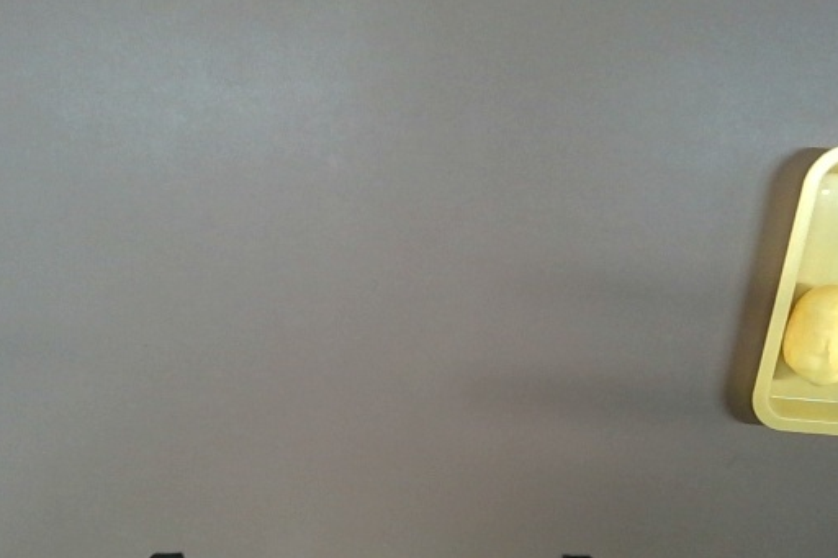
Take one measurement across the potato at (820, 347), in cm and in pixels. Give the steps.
Physical size ≈ 9.0 cm
Opposite edges: (815, 383), (831, 285)
Size in the image = √((831 - 815)² + (383 - 285)²) = 99 px
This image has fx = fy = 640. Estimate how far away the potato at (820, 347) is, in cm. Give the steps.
Distance from the camera = focal length × physical size / size in the image = 640 × 9.0 / 99 = 58.2 cm
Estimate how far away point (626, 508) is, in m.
0.654
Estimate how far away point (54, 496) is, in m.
0.682
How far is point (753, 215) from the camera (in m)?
0.575
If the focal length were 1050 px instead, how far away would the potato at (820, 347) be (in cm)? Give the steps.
Distance from the camera = focal length × physical size / size in the image = 1050 × 9.0 / 99 = 95.5 cm
